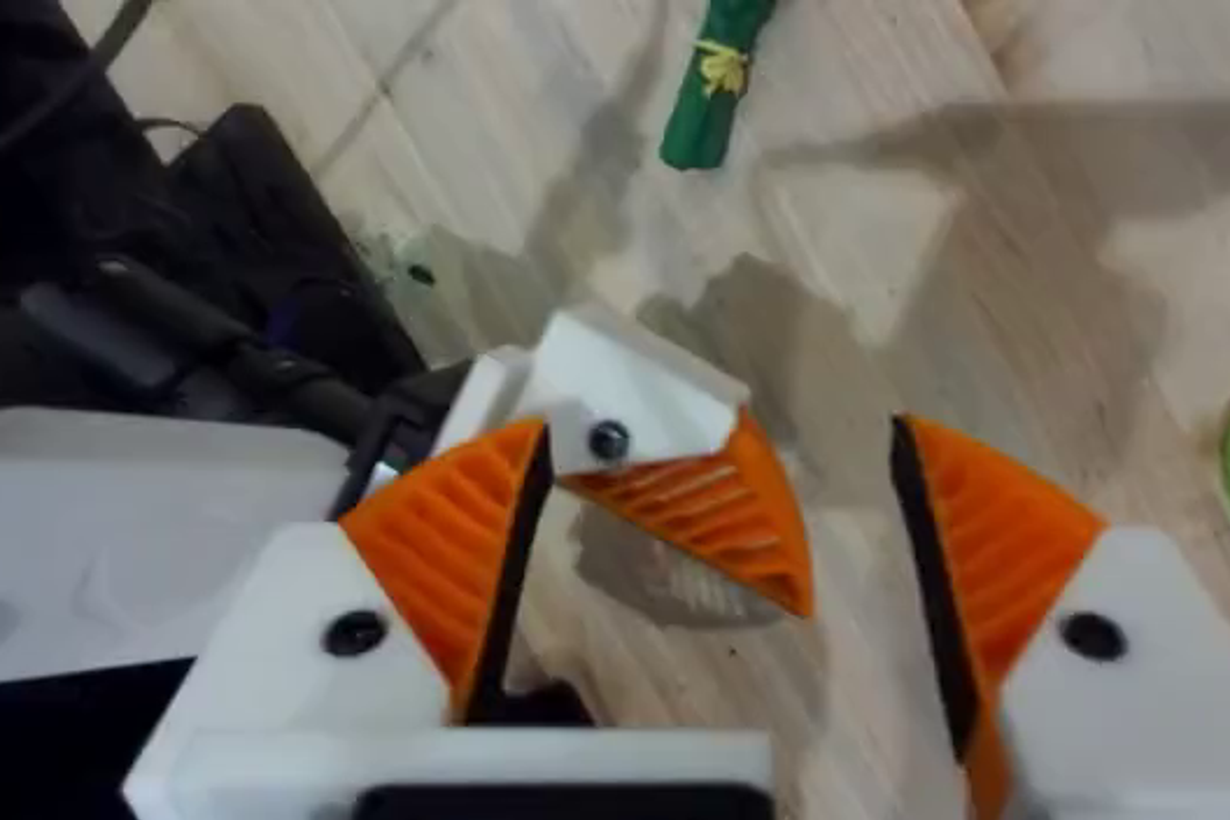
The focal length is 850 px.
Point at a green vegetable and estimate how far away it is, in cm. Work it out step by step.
Location: (716, 85)
Opposite edges: (684, 71), (746, 91)
Apparent size = sqrt((746 - 684)**2 + (91 - 71)**2) = 65 px
Physical size ~ 2.6 cm
Depth = focal length * physical size / apparent size = 850 * 2.6 / 65 = 34.0 cm
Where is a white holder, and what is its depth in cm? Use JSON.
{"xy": [625, 399], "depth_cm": 20.7}
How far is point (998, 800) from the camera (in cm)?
10.5
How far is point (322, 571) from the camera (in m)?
0.13
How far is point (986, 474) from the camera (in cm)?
15.4
